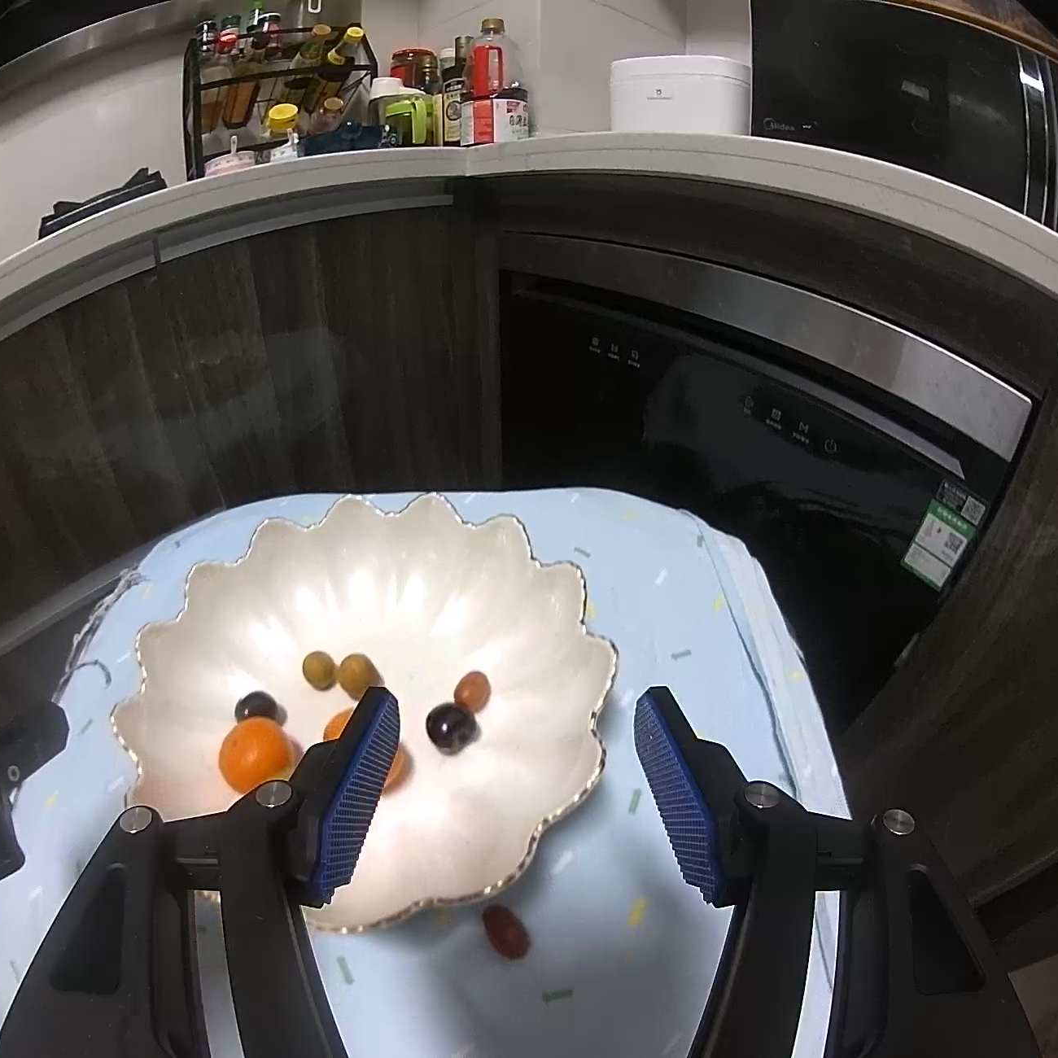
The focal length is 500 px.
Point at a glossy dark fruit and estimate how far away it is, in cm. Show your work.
Location: (452, 725)
Edge pixels: (432, 709), (467, 744)
Size in the image = √((467 − 432)² + (744 − 709)²) = 49 px
Real size ≈ 2.7 cm
Depth = focal length × real size / size in the image = 500 × 2.7 / 49 = 27.6 cm
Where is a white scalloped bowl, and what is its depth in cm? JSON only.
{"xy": [439, 596], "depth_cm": 34.2}
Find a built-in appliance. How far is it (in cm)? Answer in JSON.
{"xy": [810, 427], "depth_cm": 35.0}
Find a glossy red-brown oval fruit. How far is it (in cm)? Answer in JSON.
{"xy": [507, 934], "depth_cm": 18.6}
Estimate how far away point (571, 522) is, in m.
0.431
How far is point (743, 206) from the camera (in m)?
0.294
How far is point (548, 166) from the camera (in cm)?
38.6
